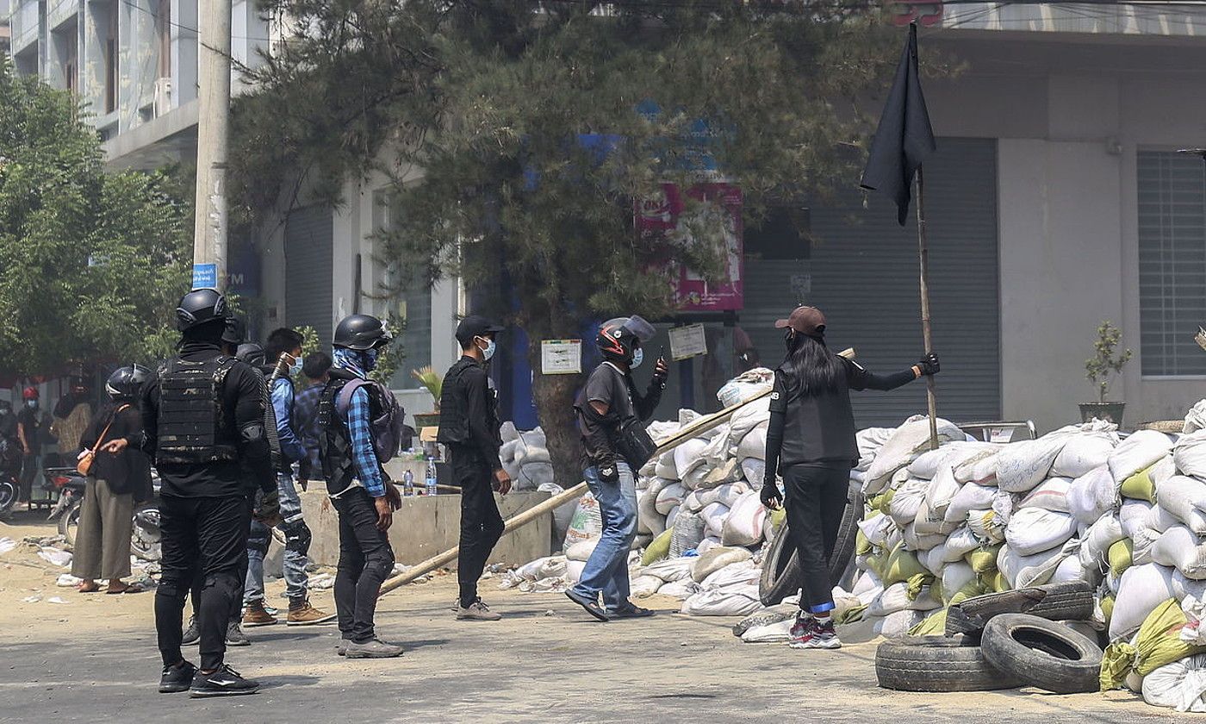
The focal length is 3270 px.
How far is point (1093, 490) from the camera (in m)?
15.008
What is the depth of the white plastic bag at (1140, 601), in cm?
1373.4
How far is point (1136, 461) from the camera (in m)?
14.531
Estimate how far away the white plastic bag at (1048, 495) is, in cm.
1561.7
